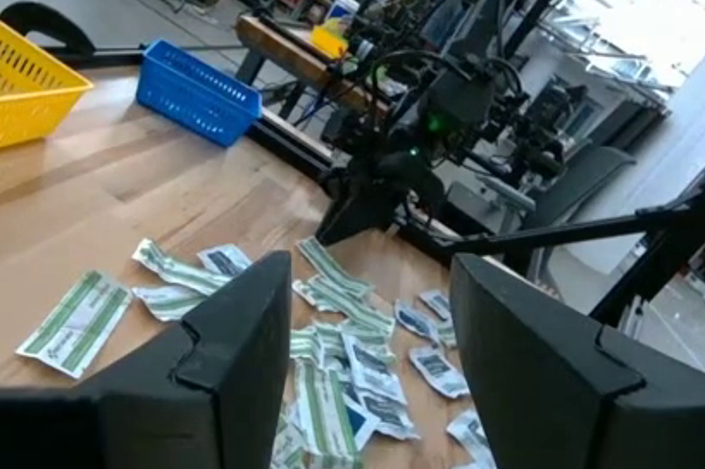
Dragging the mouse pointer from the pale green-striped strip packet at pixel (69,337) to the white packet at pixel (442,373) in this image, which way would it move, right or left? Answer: Right
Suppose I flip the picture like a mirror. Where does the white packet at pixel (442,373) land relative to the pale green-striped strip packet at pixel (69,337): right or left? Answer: Left
